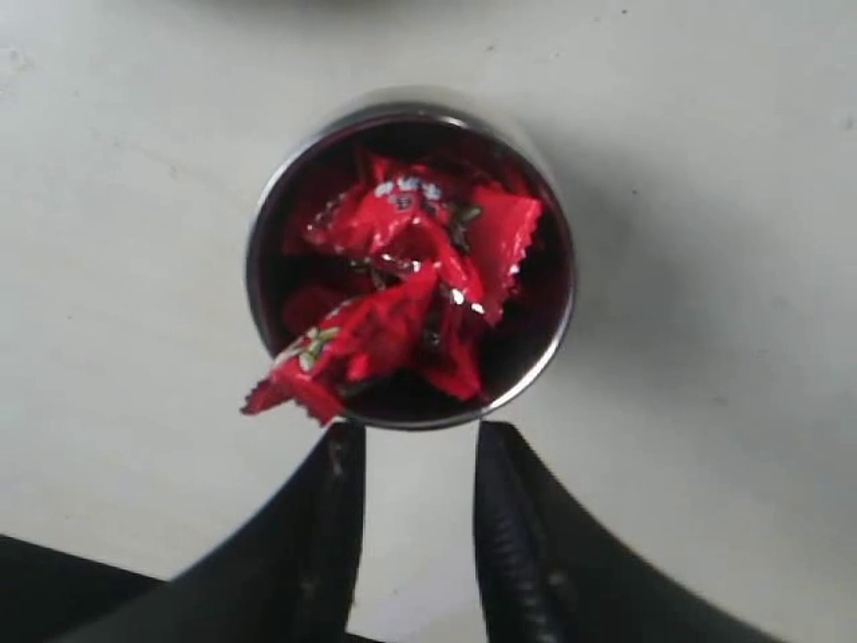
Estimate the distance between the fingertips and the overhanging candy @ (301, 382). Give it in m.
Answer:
0.027 m
